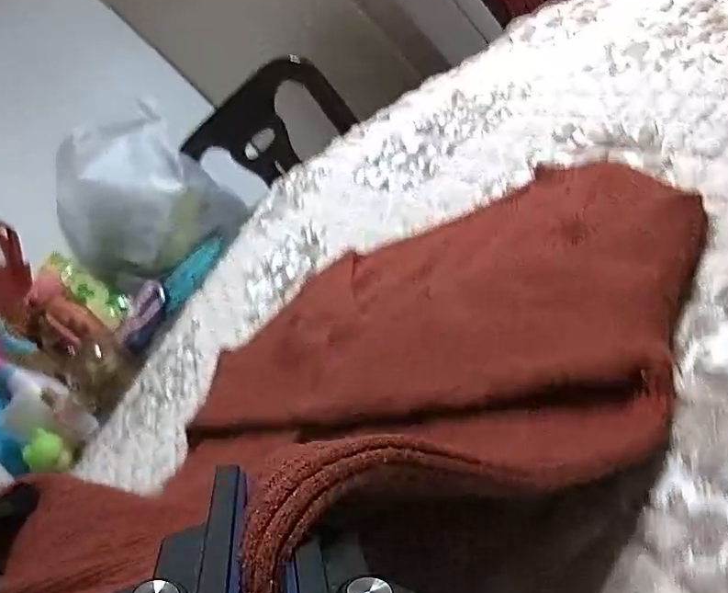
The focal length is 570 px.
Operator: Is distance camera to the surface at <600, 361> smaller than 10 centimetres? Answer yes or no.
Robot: No
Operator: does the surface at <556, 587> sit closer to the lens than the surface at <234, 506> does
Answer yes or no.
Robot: No
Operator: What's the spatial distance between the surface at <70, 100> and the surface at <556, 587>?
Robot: 139.6 centimetres
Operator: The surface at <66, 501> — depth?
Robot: 26.6 centimetres
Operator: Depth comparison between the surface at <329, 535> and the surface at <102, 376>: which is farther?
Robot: The surface at <102, 376>
